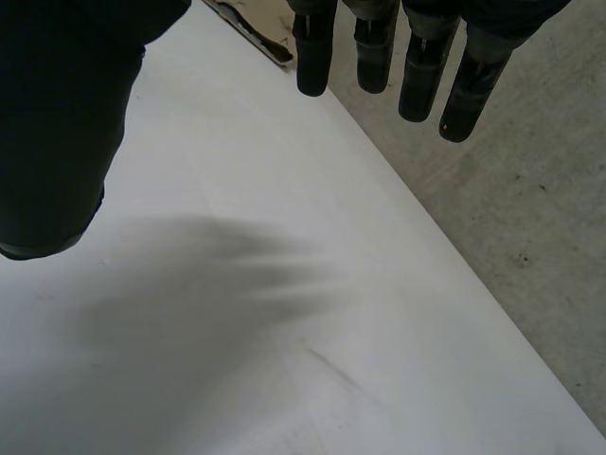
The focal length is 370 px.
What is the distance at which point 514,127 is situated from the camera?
0.623 metres

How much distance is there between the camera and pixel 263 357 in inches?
7.52

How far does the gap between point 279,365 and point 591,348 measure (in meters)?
0.573

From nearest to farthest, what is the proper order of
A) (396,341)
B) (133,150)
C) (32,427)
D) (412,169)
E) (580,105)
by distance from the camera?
(32,427), (133,150), (396,341), (580,105), (412,169)

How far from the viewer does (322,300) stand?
0.850ft

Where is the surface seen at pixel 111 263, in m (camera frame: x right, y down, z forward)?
(-0.084, 0.018, 0.166)

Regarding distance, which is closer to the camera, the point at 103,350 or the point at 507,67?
the point at 103,350

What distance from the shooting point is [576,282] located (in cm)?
56.0

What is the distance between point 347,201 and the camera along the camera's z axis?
0.422m

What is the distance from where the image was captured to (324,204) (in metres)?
0.372

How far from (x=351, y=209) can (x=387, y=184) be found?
22.9cm

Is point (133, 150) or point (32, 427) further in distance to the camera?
point (133, 150)

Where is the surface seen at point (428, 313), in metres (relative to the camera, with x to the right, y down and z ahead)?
(0.128, 0.089, 0.371)

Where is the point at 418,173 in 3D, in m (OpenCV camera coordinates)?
(0.229, -0.098, 0.721)

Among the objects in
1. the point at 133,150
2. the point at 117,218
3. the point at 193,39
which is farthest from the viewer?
the point at 193,39

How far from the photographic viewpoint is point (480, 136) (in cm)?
65.6

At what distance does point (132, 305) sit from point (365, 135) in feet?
2.271

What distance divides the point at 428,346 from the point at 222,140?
25.1 cm

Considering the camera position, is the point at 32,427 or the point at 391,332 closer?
the point at 32,427

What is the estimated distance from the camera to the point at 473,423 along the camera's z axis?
0.290 meters

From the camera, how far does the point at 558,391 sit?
0.521 metres

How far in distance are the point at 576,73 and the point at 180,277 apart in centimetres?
67.8

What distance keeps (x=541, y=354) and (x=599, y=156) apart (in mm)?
314
